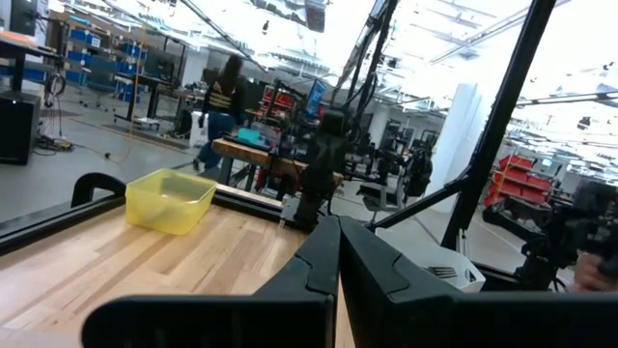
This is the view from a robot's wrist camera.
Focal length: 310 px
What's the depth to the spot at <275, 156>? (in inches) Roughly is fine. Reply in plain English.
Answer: From the viewpoint of this photo, the spot at <275, 156> is 72 inches away.
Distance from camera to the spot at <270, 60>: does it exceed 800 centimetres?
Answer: no
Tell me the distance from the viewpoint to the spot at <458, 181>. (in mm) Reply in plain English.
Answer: The depth of the spot at <458, 181> is 737 millimetres.
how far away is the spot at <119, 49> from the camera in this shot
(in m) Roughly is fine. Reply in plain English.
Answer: The spot at <119, 49> lies at roughly 5.07 metres from the camera.
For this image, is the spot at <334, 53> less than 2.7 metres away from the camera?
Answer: no
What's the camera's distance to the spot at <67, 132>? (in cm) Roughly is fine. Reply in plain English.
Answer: In this image, the depth of the spot at <67, 132> is roughly 413 centimetres.
